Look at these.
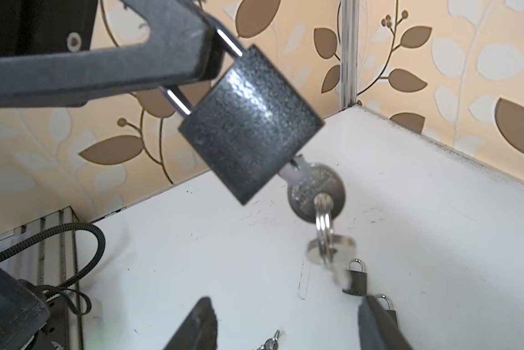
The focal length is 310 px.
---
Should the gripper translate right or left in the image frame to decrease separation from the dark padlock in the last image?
right
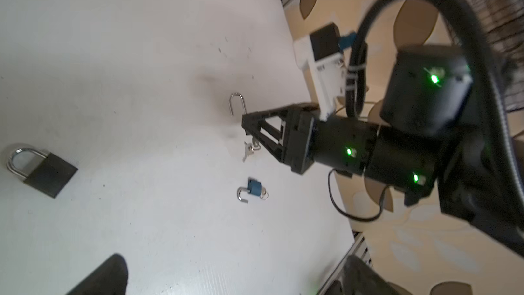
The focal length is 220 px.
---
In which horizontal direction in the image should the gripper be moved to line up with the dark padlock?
left
